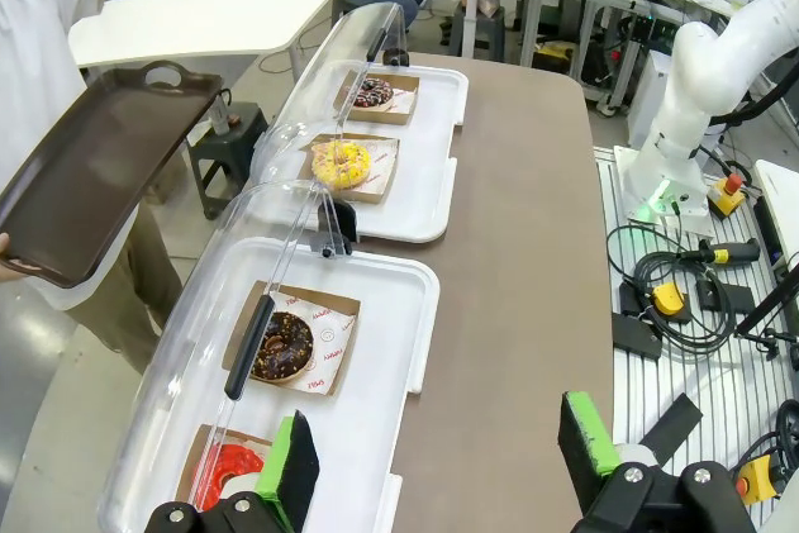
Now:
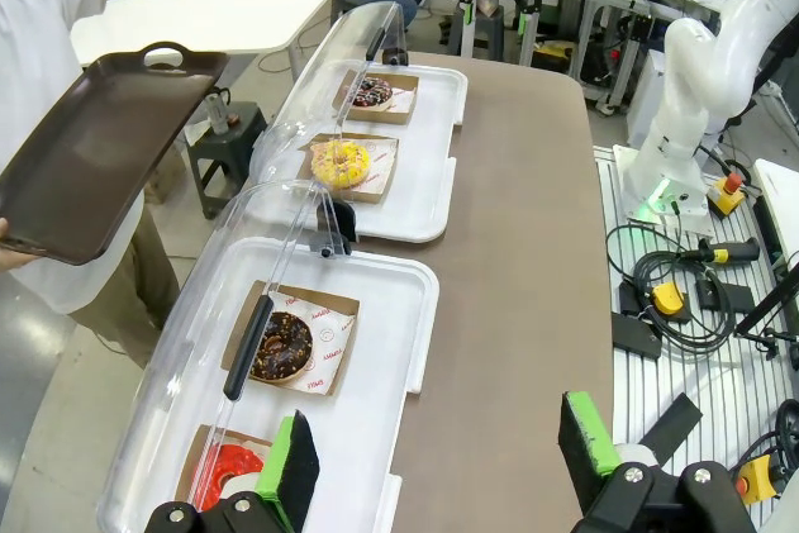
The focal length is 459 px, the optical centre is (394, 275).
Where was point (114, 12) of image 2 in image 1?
[114, 12]
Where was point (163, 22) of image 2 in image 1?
[164, 22]
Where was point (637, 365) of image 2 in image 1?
[637, 365]
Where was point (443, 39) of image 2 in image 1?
[444, 40]
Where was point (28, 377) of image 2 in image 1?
[29, 377]
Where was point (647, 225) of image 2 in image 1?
[648, 226]
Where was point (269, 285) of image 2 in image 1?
[270, 285]
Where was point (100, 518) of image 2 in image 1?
[101, 517]
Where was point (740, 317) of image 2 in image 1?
[740, 317]
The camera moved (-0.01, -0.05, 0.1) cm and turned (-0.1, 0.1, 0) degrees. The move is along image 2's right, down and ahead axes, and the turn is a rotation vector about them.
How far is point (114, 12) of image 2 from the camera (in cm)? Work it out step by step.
Same point in image 1: (114, 12)
Lens distortion: too large to triangulate
Estimated depth ≈ 135.1 cm
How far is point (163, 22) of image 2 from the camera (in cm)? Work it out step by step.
Same point in image 1: (164, 22)
Lens distortion: too large to triangulate
Estimated depth ≈ 121.0 cm
